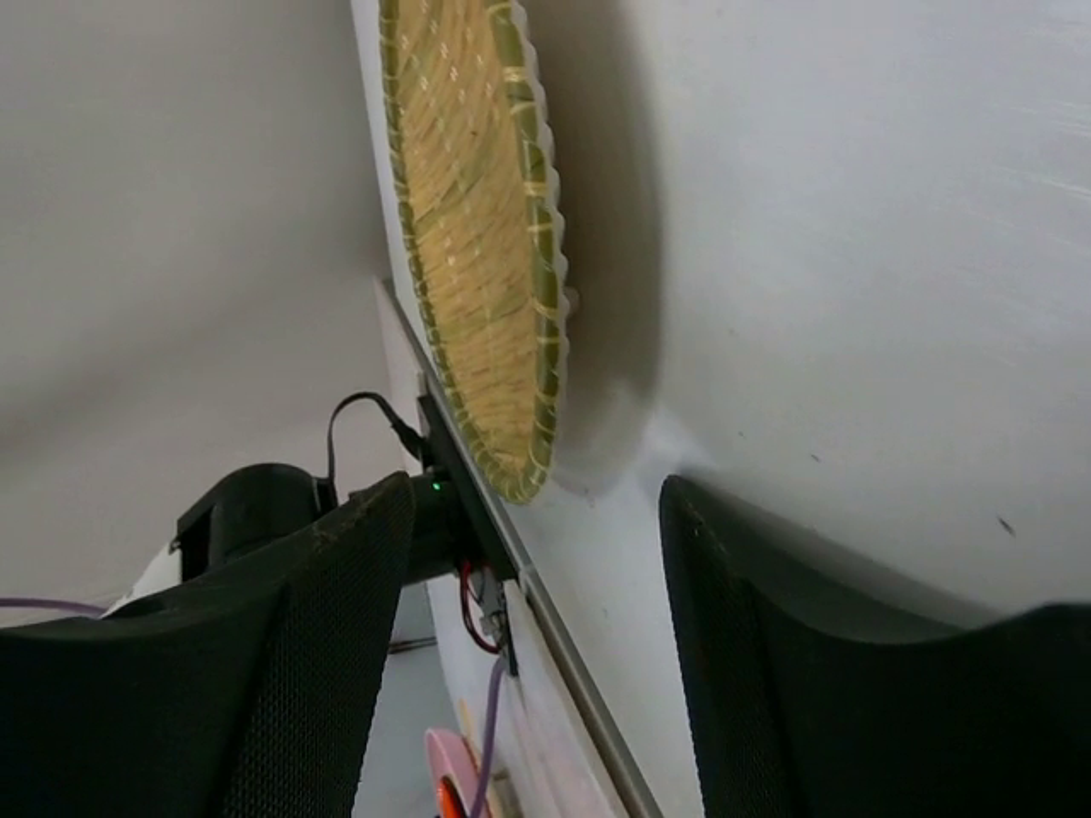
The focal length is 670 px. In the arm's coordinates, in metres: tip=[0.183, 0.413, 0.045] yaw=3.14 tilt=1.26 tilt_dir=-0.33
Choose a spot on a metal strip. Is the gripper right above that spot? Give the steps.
Metal strip: pixel (607, 740)
Spot straight below the gripper: (653, 464)
Error right in the picture ≈ -0.012 m
Error up in the picture ≈ -0.128 m
Picture right, in the arm's axes = (cos(yaw), sin(yaw)) = (cos(3.14), sin(3.14)) = (-1.000, 0.002)
Picture up, in the arm's axes = (-sin(yaw), cos(yaw)) = (-0.002, -1.000)
Move = error right × picture right + error up × picture up = -0.012 × (-1.000, 0.002) + (-0.128) × (-0.002, -1.000) = (0.012, 0.128) m
New position = tip + move = (0.183, 0.413) + (0.012, 0.128) = (0.195, 0.541) m
Length of the move = √(0.012² + 0.128²) = 0.129 m
Lined up (within 0.02 m)? 0.129 ≥ 0.02, so no
